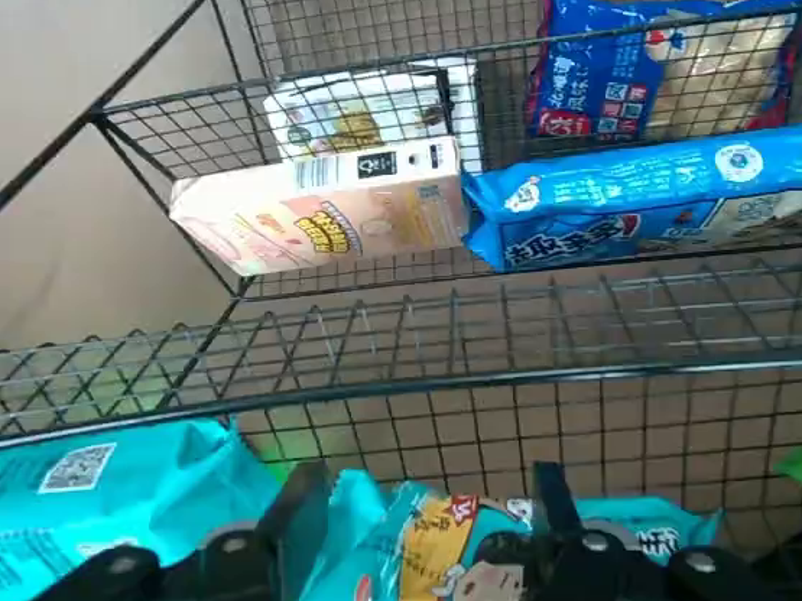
(1) Find the depth of the teal bag at pixel (153, 487). (in centimeters) No need to be exact. Say it as you would aloud.
Solution: Sixteen centimetres
(2) Figure out the length of the boxed snack at pixel (379, 201). (in centimeters) No need to be exact. Say it as you would aloud.
Solution: Fifteen centimetres
(3) Between the teal bag at pixel (153, 487) and the boxed snack at pixel (379, 201), how far is it, in centimeters? No need to be exact. Say it as you would aloud.
Solution: Eighteen centimetres
